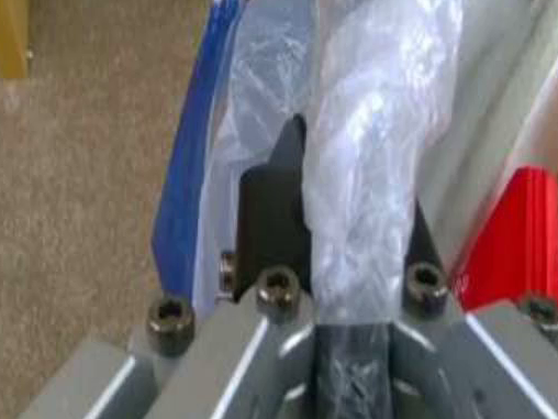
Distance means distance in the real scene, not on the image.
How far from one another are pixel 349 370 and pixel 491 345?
1.05 inches

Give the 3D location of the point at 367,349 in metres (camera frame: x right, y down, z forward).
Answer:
(0.016, 0.019, 0.101)

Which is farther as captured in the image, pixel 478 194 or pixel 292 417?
pixel 478 194

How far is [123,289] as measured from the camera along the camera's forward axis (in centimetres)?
44.8

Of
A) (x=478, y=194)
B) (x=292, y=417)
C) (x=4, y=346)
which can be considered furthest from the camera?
(x=4, y=346)

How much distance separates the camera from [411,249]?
113 millimetres

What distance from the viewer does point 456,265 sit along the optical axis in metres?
0.160

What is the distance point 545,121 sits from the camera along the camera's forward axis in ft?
0.504

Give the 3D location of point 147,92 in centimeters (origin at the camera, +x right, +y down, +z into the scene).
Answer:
(-12.8, -8.5, 51.3)

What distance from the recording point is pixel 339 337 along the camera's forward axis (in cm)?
10.2

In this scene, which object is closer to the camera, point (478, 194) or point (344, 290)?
point (344, 290)

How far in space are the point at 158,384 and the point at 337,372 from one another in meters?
0.033

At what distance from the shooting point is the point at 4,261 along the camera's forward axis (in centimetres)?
43.8

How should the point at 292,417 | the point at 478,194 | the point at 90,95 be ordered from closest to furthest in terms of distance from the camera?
the point at 292,417
the point at 478,194
the point at 90,95

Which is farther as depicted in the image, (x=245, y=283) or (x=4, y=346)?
(x=4, y=346)

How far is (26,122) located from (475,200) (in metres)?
0.438

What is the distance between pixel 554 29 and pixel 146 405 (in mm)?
132

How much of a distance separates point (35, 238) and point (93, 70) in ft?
0.450

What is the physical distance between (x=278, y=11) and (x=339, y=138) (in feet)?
0.185

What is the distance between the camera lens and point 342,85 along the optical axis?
0.347 feet

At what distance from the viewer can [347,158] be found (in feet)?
0.337

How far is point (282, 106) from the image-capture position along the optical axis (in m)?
0.146

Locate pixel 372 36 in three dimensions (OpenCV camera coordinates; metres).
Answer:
(0.019, -0.026, 0.106)
